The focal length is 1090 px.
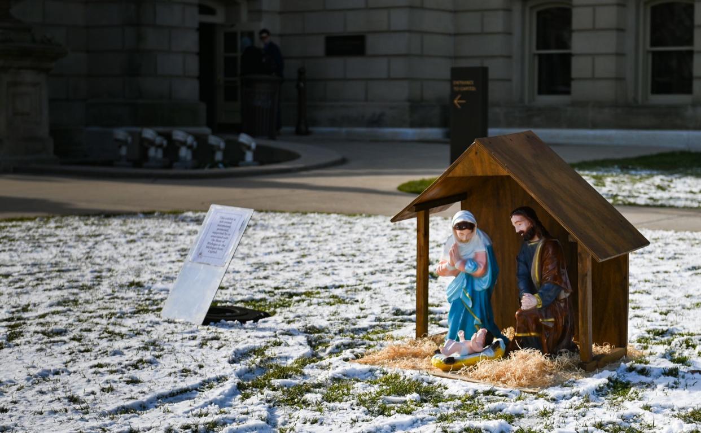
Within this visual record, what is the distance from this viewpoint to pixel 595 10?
23594 mm

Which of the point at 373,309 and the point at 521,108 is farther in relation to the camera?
the point at 521,108

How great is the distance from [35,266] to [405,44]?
55.0ft

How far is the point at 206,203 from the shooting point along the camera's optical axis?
13.7 meters

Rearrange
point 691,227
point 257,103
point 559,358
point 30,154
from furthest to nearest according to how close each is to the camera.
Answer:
point 257,103 > point 30,154 > point 691,227 > point 559,358

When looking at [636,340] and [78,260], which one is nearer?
[636,340]

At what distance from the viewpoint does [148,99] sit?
875 inches

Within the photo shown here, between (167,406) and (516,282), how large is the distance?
213 cm

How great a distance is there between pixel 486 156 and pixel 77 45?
60.6 ft

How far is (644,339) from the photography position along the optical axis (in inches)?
251

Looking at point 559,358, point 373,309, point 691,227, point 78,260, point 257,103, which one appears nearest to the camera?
point 559,358

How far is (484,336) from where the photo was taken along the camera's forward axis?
18.5ft

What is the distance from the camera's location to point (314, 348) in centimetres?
632

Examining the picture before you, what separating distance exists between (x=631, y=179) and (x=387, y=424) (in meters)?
11.4

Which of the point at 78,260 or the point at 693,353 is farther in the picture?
the point at 78,260

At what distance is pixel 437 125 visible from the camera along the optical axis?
84.3 feet

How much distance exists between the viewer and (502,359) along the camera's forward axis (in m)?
5.59

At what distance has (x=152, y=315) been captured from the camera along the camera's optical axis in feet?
23.6

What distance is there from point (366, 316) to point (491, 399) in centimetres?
202

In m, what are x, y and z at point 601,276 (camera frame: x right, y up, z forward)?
(1.39, -0.34, 6.06)

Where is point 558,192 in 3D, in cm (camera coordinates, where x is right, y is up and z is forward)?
(108, 12, 566)

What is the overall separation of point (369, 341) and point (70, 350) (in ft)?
5.64

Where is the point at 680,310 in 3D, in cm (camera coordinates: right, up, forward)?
(216, -62, 714)
